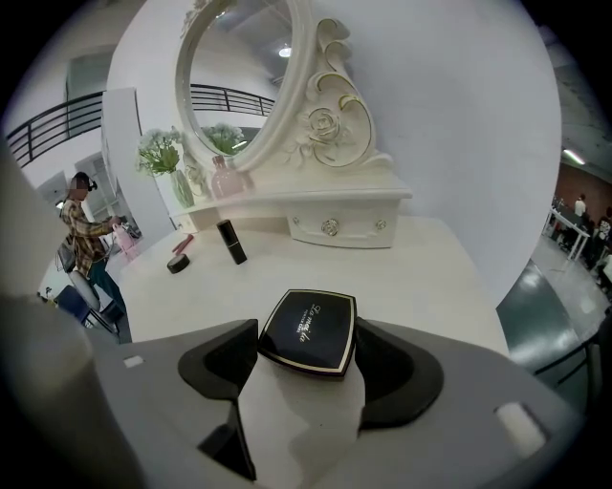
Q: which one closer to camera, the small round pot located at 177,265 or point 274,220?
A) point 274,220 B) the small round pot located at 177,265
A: B
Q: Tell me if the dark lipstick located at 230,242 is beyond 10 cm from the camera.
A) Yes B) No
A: A
